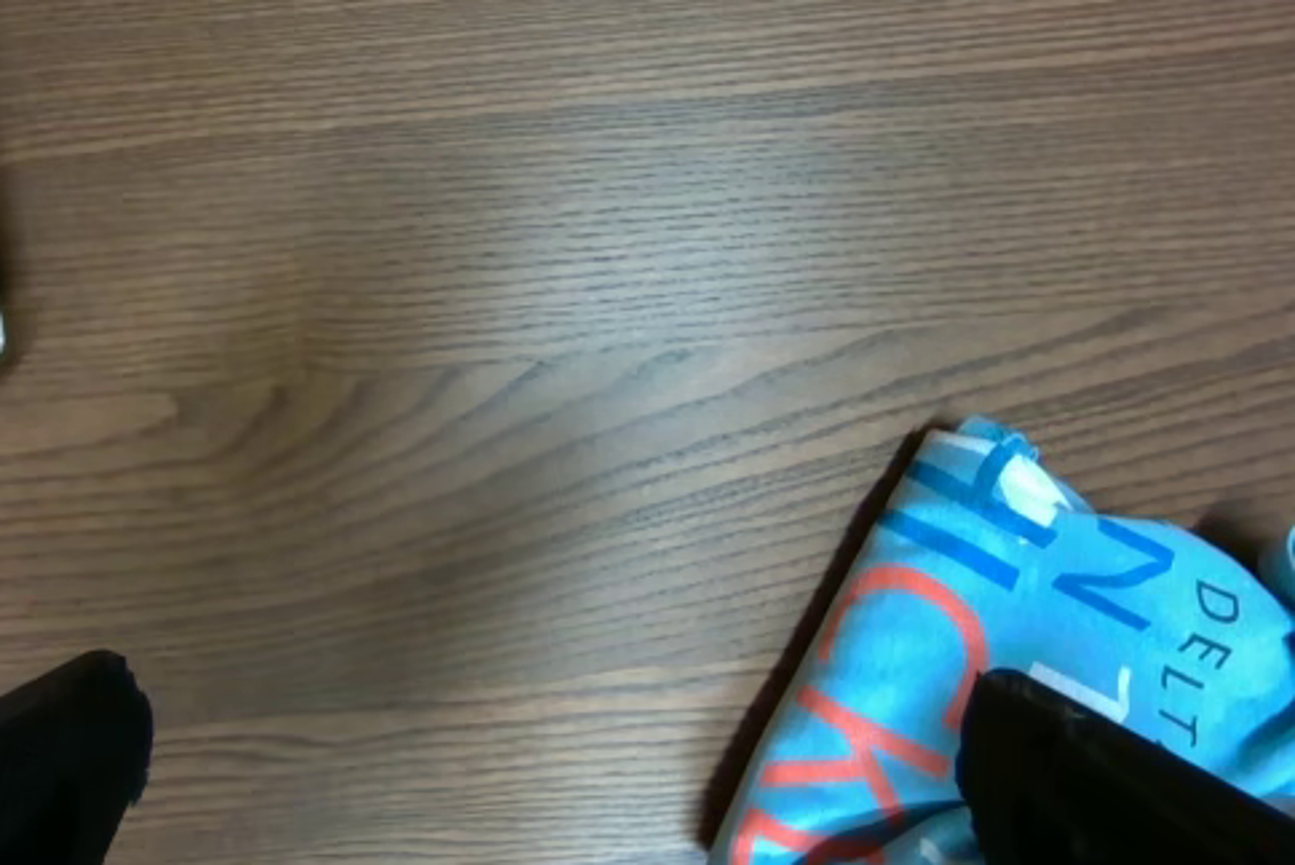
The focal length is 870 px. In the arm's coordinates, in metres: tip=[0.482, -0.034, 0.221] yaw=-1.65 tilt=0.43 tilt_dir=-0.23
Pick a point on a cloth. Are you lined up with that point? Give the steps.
Cloth: at (1237, 660)
Where the gripper would land: (508, 468)
Gap right in the image ~ 0.243 m
Gap up in the image ~ -0.057 m
Image right, in the arm's axes = (cos(yaw), sin(yaw)) = (cos(-1.65), sin(-1.65)) = (-0.079, -0.997)
Image up, in the arm's axes = (-sin(yaw), cos(yaw)) = (0.997, -0.079)
Move = gap right * image right + gap up * image up = 0.243 * (-0.079, -0.997) + (-0.057) * (0.997, -0.079) = (-0.076, -0.238) m
New position = tip + move = (0.482, -0.034) + (-0.076, -0.238) = (0.406, -0.272) m
Length of the move = sqrt((-0.076)**2 + (-0.238)**2) = 0.250 m
Lined up (within 0.02 m)? 0.250 >= 0.02, so no
